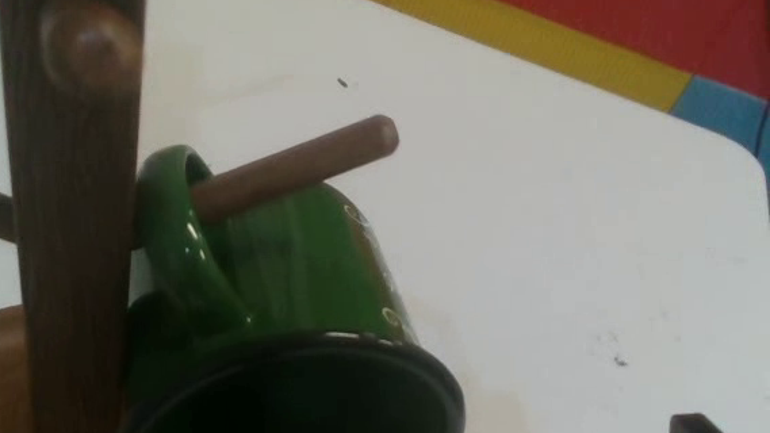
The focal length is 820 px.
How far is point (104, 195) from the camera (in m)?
0.17
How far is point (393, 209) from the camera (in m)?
0.42
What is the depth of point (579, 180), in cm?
46.9
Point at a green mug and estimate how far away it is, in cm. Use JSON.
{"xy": [272, 333], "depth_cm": 18.2}
